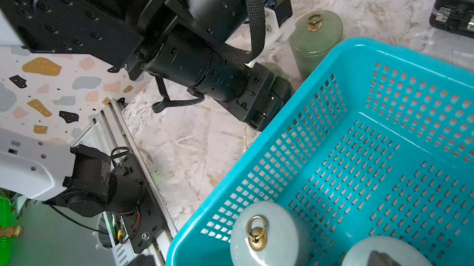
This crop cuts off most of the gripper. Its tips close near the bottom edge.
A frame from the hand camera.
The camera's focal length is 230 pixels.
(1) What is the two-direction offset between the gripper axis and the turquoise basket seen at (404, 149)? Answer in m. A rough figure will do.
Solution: 0.19 m right and 0.06 m down.
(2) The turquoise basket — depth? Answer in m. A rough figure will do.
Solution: 0.31 m.
